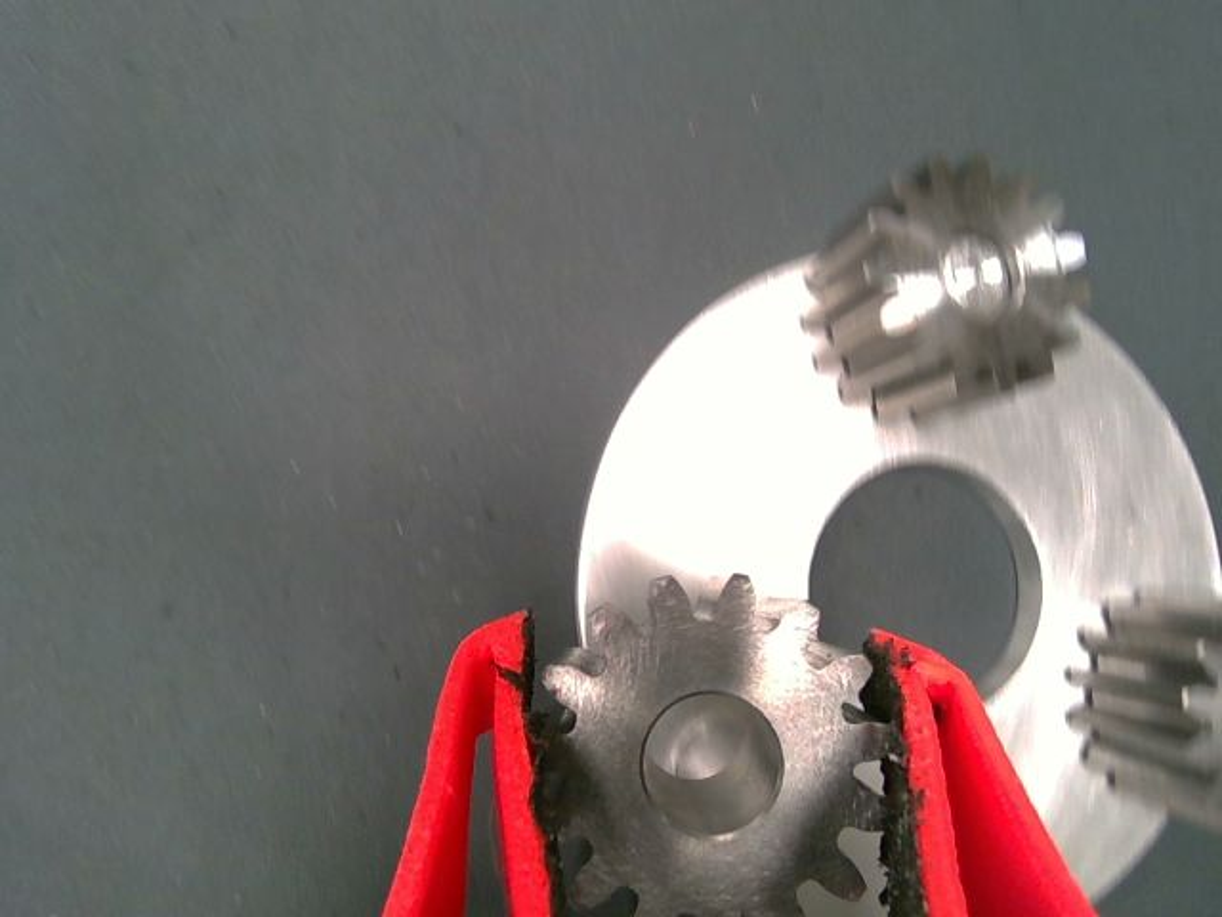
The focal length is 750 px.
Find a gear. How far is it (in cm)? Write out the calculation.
Position in the image: (948, 295)
Endpoints: (914, 176), (974, 396)
Size in pixels = √((974 - 914)² + (396 - 176)²) = 228 px
Physical size ≈ 3.9 cm
Depth = focal length · physical size / size in pixels = 750 · 3.9 / 228 = 12.8 cm
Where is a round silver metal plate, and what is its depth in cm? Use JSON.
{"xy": [736, 453], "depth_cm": 14.5}
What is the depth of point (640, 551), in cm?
14.0
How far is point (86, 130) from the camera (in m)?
0.137
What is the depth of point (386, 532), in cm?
13.9
